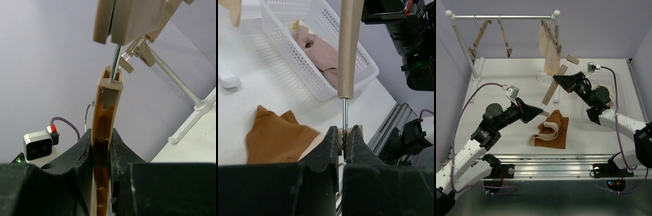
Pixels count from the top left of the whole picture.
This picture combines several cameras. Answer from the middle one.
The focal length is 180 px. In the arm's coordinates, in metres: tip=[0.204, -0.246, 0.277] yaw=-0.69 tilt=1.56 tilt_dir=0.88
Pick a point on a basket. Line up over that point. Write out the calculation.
Basket: pixel (288, 49)
Going straight down, the gripper lands at: (264, 193)
Offset right in the picture ≈ -0.056 m, ignoring height (the point only appears right of the landing spot because of the viewpoint)
Offset up in the picture ≈ 0.322 m
Picture right, in the arm's axes = (cos(yaw), sin(yaw)) = (cos(-0.69), sin(-0.69)) = (0.771, -0.637)
Picture up, in the arm's axes = (-sin(yaw), cos(yaw)) = (0.637, 0.771)
Move = offset right · picture right + offset up · picture up = -0.056 · (0.771, -0.637) + 0.322 · (0.637, 0.771) = (0.162, 0.284) m
Target = tip + move = (0.204, -0.246) + (0.162, 0.284) = (0.366, 0.038) m
Length of the move = √(0.162² + 0.284²) = 0.327 m
Lined up already (within 0.02 m)? 0.327 ≥ 0.02, so no
